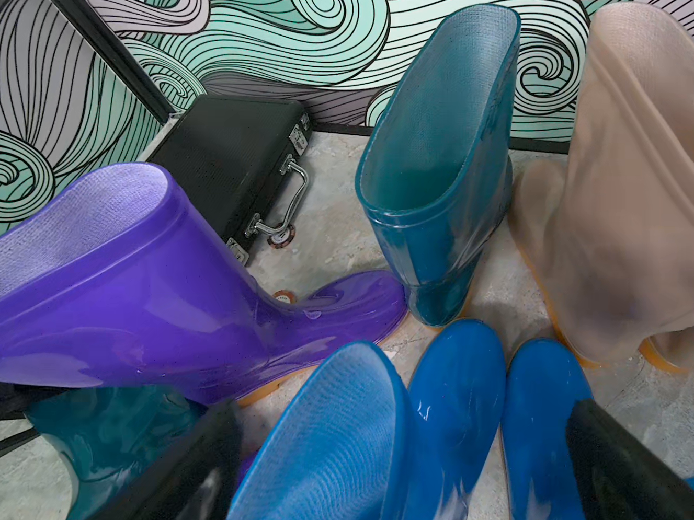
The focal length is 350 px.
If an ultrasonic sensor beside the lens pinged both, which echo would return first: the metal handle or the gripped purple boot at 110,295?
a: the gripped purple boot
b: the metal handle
a
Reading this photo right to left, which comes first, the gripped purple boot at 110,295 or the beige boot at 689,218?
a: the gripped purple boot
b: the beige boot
b
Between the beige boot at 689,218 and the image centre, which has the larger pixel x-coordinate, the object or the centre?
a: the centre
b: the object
b
